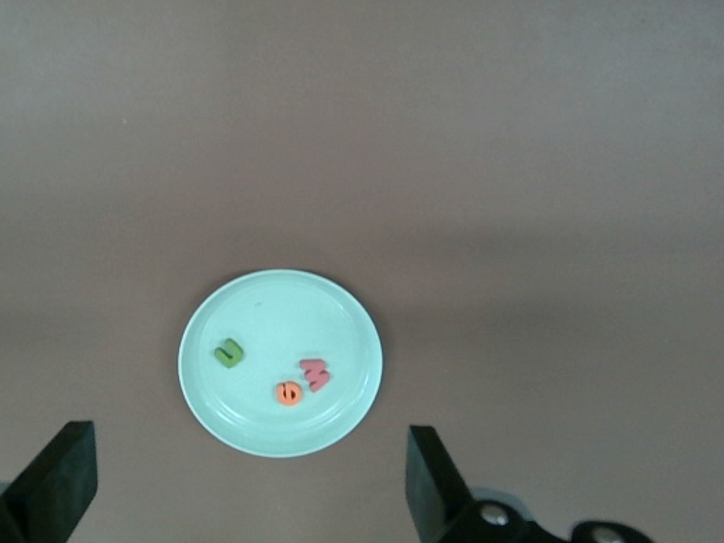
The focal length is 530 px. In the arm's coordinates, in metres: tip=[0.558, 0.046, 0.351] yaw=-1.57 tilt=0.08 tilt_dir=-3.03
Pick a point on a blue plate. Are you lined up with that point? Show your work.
Blue plate: pixel (289, 316)
Going straight down, the gripper lands at: (272, 235)
Offset right in the picture ~ 0.016 m
Offset up in the picture ~ -0.081 m
Picture right, in the arm's axes = (cos(yaw), sin(yaw)) = (cos(-1.57), sin(-1.57)) = (0.001, -1.000)
Picture up, in the arm's axes = (-sin(yaw), cos(yaw)) = (1.000, 0.001)
Move = offset right * picture right + offset up * picture up = 0.016 * (0.001, -1.000) + (-0.081) * (1.000, 0.001) = (-0.081, -0.016) m
Goal = tip + move = (0.558, 0.046) + (-0.081, -0.016) = (0.477, 0.030) m
Length of the move = sqrt((-0.081)**2 + (-0.016)**2) = 0.083 m
Lined up (within 0.02 m)? 0.083 >= 0.02, so no
